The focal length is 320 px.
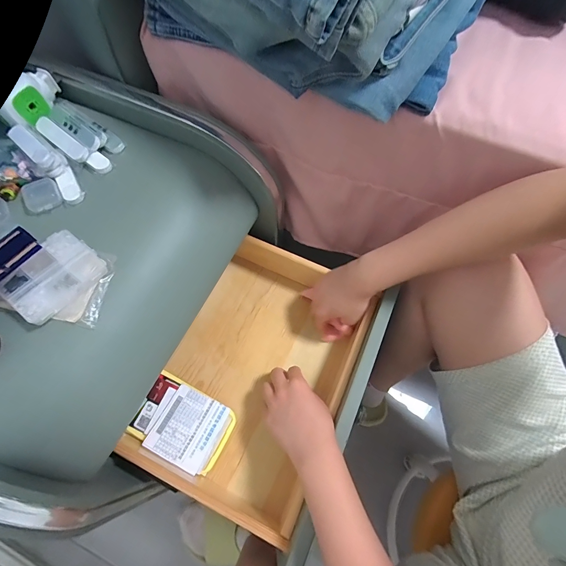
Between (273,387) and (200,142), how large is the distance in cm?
32.2

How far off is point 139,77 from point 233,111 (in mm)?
134

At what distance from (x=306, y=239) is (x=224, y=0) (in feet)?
1.051

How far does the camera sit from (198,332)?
497 mm

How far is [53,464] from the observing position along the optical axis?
0.299 m

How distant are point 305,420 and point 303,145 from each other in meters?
0.332

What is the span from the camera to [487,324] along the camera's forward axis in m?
0.396

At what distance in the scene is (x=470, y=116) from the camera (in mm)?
322

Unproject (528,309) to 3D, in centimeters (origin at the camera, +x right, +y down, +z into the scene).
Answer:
(29.3, 3.2, 38.2)

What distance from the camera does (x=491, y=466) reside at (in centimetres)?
40.6

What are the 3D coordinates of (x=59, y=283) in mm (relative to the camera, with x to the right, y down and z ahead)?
(-216, 0, 308)

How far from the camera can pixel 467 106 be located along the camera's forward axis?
0.323 metres

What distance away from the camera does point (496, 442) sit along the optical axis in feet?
1.323

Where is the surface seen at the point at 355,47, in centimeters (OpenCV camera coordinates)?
(6.0, -19.4, 26.2)

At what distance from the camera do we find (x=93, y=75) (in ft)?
1.385

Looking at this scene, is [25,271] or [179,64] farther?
[179,64]

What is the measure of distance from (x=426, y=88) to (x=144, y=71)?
1.160ft

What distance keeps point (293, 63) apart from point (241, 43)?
53 mm

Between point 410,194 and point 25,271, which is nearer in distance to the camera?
point 25,271

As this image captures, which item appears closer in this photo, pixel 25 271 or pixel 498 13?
pixel 25 271

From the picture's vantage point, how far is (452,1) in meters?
0.287
